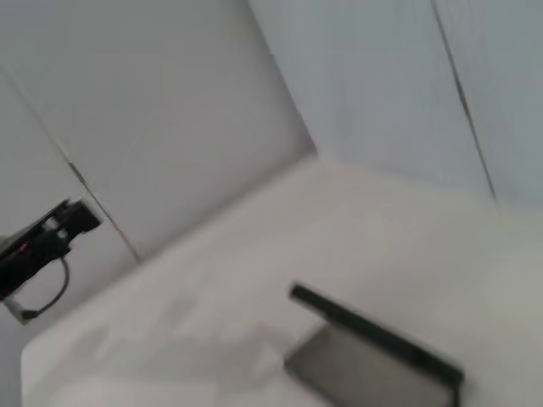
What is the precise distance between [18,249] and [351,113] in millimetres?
476

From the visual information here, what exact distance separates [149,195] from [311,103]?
11.67 inches

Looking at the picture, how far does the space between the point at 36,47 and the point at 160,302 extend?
1.269 ft

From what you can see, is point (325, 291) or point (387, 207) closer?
point (325, 291)

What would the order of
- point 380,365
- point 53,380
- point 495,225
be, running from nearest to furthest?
point 380,365, point 495,225, point 53,380

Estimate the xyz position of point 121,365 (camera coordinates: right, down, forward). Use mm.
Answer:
(-192, 199, 640)

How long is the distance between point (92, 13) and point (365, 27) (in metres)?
0.382

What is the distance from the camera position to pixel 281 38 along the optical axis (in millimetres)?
768

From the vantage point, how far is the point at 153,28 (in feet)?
2.478

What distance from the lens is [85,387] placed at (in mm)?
636

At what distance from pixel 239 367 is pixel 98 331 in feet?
0.940

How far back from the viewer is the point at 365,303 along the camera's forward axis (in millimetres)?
540

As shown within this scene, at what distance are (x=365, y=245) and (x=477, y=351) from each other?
0.216 metres

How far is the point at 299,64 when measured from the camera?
77.0 centimetres

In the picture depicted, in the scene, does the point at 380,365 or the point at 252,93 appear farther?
the point at 252,93

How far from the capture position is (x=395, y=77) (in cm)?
60.7

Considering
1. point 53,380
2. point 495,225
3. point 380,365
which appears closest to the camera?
point 380,365

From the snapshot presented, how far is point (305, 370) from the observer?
0.483m

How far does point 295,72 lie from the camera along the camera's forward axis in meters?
0.794

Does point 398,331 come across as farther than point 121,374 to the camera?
No

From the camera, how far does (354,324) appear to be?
412mm

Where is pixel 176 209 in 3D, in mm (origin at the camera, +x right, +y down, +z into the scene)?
(-166, 8, 849)

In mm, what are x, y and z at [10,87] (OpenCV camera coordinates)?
(-359, -158, 698)
